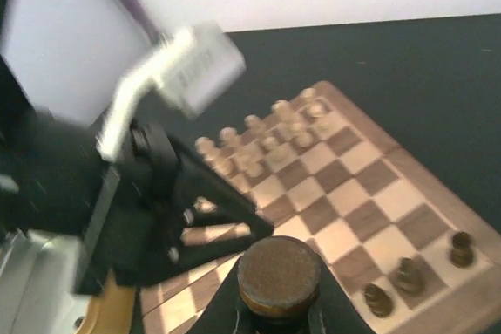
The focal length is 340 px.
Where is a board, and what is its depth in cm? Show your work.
Pixel: (350, 194)
Opposite edges: (266, 117), (484, 328)
Span in the image = sqrt((484 - 266)^2 + (328 - 117)^2) = 303 px
Real span: about 28.9 cm
Distance from the camera = focal length * real span / span in the image = 340 * 28.9 / 303 = 32.4 cm
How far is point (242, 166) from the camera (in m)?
0.380
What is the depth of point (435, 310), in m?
0.226
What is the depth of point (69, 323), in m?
0.383
